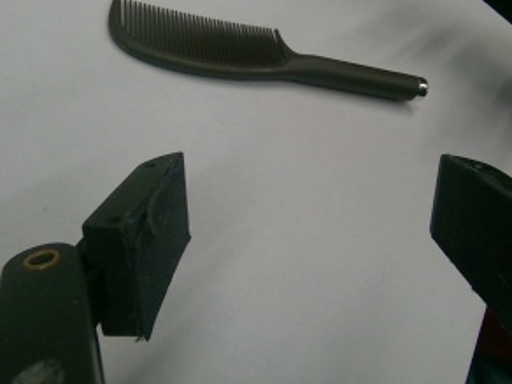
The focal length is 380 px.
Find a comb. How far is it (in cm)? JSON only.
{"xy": [184, 42], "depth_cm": 22.0}
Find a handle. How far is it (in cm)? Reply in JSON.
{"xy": [314, 71], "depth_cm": 24.8}
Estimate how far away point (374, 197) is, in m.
0.227
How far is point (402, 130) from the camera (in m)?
0.276
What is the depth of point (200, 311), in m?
0.150
